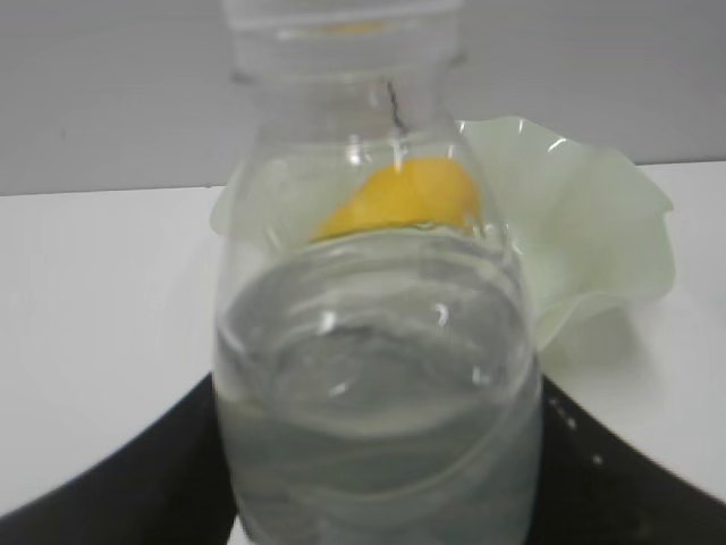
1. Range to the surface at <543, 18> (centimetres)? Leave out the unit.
35.7
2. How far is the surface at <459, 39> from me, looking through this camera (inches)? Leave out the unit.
13.8
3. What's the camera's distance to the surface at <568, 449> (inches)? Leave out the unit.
3.3
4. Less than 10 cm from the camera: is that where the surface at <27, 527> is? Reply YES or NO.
YES
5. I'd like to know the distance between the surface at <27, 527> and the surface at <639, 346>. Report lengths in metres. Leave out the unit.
0.248
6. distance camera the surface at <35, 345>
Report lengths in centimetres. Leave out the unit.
25.0
